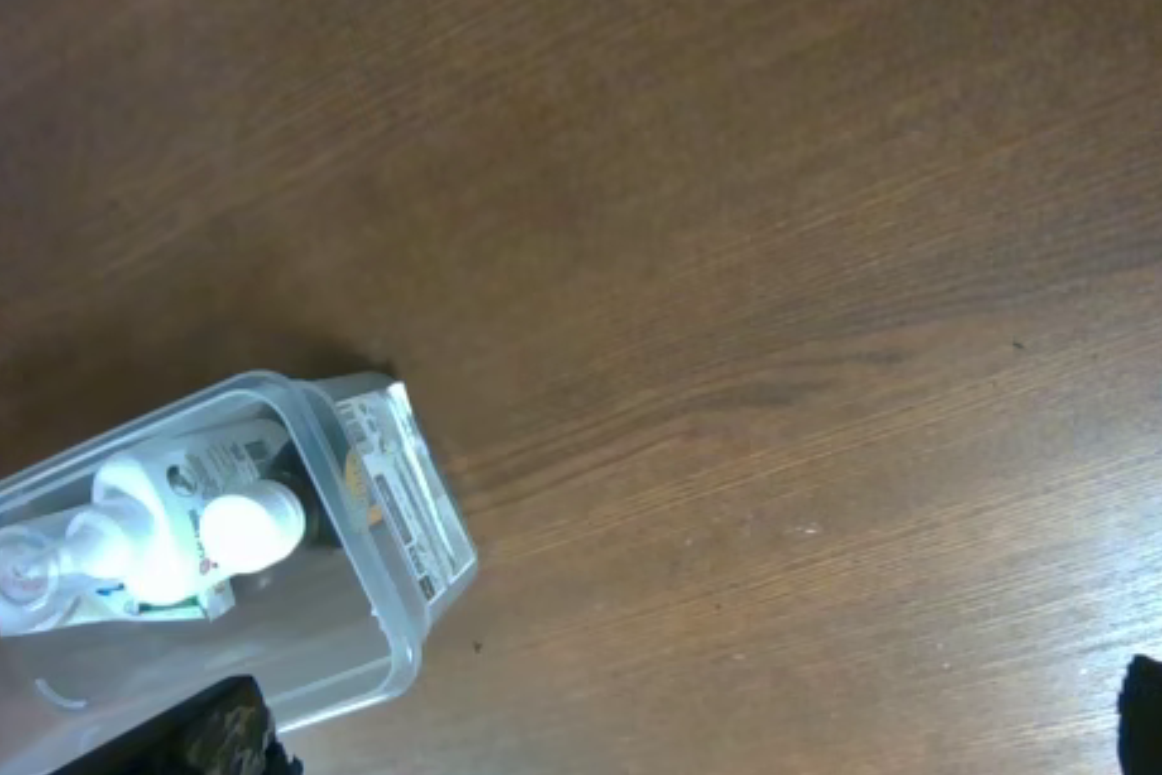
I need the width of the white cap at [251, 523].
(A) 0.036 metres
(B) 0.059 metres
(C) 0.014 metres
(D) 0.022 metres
(A) 0.036 metres
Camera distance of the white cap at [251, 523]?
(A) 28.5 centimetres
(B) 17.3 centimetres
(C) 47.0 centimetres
(A) 28.5 centimetres
